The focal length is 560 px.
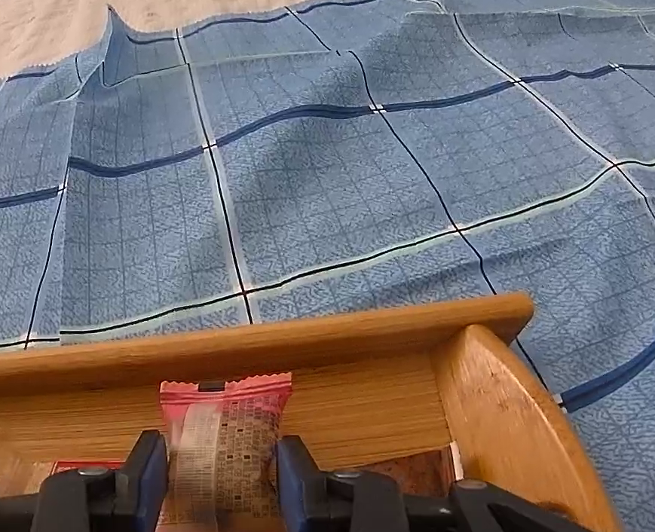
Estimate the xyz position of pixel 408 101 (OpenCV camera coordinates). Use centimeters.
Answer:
(5.3, -10.3, 34.3)

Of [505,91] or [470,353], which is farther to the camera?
[505,91]

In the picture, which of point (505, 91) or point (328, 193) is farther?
point (505, 91)

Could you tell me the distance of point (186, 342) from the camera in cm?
19.6

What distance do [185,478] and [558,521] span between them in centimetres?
9.4

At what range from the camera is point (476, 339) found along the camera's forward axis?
0.20 m

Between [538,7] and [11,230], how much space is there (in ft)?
1.53

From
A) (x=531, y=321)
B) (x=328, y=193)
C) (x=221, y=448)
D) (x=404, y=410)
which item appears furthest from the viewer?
(x=328, y=193)

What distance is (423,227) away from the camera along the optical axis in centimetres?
27.1

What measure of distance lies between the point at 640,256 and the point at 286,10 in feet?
1.23

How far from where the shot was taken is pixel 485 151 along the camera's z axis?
1.009 feet

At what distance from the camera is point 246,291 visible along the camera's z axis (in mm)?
247

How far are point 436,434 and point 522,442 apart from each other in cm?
3.3

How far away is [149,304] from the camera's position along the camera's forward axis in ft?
0.79

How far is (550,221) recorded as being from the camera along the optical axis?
26.8cm

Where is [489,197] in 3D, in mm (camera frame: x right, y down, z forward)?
(85, -36, 283)

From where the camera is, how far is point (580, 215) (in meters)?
0.27
